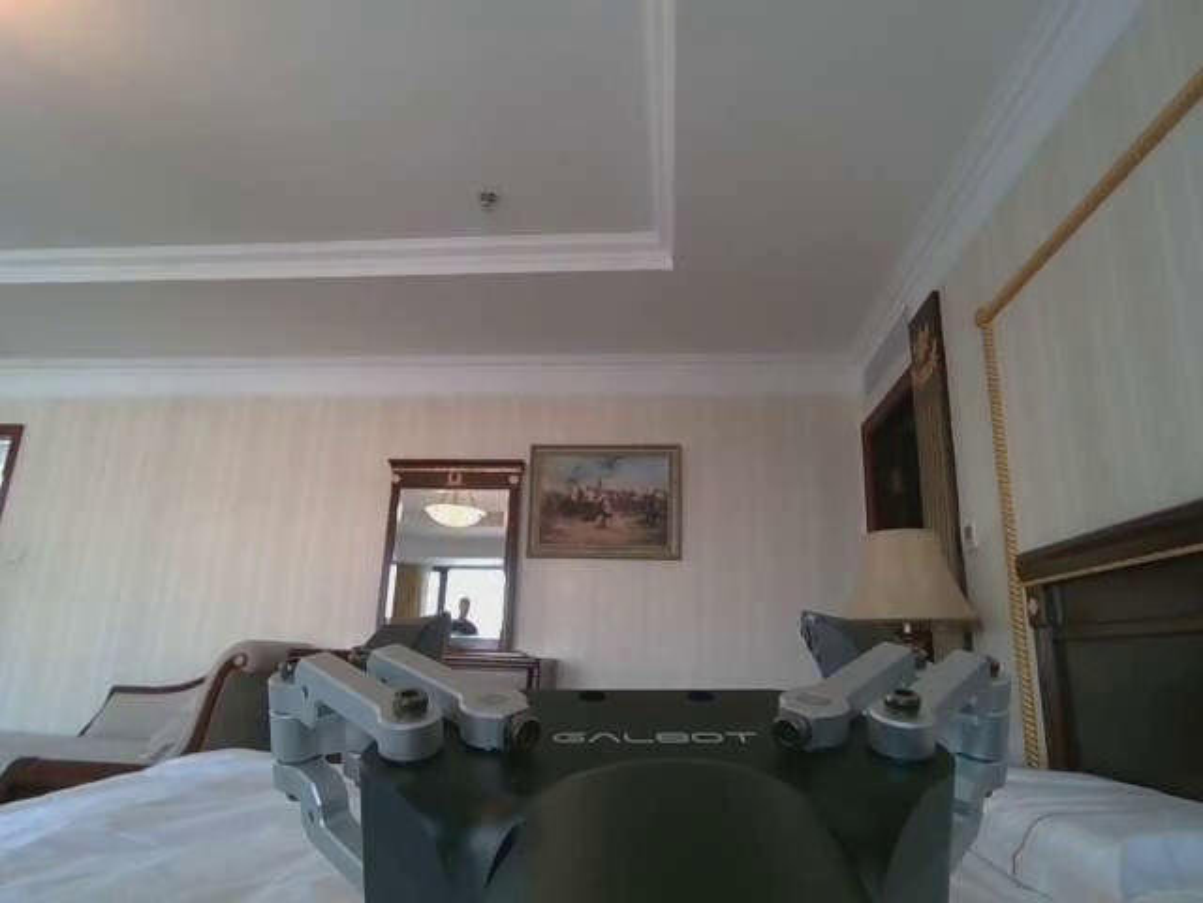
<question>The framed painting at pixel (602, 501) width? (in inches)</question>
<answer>about 31 inches</answer>
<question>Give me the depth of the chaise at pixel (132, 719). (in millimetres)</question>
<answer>about 3634 millimetres</answer>
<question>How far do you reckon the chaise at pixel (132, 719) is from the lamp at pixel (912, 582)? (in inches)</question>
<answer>about 145 inches</answer>
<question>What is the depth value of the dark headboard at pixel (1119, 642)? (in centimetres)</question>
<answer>about 152 centimetres</answer>
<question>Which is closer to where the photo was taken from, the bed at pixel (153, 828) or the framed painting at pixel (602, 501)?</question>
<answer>the bed</answer>
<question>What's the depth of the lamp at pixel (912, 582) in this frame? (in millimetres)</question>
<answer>about 2247 millimetres</answer>
